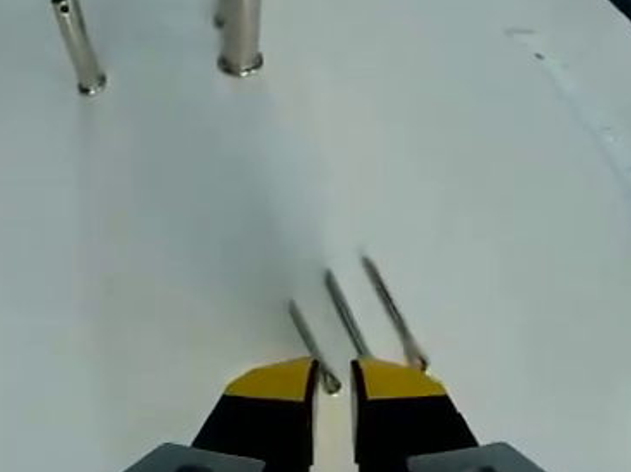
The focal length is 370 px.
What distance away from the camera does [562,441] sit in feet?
0.416

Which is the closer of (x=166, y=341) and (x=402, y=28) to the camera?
(x=166, y=341)

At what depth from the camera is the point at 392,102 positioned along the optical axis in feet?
0.644

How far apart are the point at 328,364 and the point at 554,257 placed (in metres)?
0.134

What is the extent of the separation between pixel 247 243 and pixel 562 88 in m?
0.289

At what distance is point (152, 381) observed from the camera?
120 millimetres

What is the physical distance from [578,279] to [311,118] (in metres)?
0.174

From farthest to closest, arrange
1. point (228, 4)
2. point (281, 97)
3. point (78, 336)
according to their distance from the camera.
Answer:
point (281, 97) > point (228, 4) > point (78, 336)

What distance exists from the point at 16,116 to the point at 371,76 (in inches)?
8.64

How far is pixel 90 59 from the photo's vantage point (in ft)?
0.497

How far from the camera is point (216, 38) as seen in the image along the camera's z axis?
0.199 metres

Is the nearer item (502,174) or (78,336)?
(78,336)

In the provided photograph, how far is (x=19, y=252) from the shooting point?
0.127 metres

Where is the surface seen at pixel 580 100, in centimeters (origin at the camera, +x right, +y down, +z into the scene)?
(23.3, -11.1, 24.3)

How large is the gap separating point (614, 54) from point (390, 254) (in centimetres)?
48.9

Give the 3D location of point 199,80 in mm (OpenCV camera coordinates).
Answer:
(-65, -85, 182)

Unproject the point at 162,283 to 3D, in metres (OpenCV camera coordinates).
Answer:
(-0.060, 0.020, 0.136)

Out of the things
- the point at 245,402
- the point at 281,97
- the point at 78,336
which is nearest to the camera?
the point at 245,402

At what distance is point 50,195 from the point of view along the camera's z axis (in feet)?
0.462

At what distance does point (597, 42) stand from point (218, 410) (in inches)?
21.95

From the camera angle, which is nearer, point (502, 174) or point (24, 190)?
point (24, 190)

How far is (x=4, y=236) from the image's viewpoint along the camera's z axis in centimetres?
12.7

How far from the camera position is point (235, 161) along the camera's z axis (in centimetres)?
16.4
